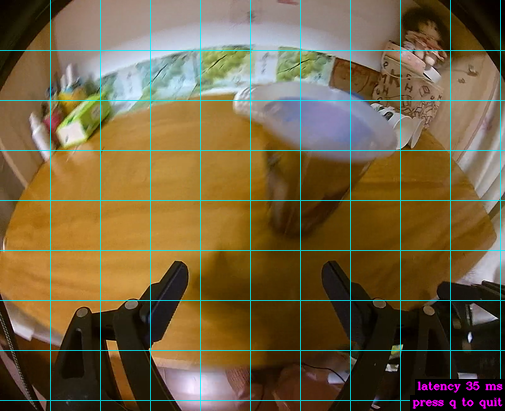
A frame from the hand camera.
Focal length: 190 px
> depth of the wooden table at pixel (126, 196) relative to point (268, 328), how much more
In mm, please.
68mm.
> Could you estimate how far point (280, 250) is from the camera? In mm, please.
165mm.
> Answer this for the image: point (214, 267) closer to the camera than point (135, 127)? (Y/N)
Y.
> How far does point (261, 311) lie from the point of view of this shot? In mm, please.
135mm.
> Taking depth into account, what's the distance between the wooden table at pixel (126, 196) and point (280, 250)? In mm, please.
184mm.
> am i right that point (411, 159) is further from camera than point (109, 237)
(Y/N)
Y.
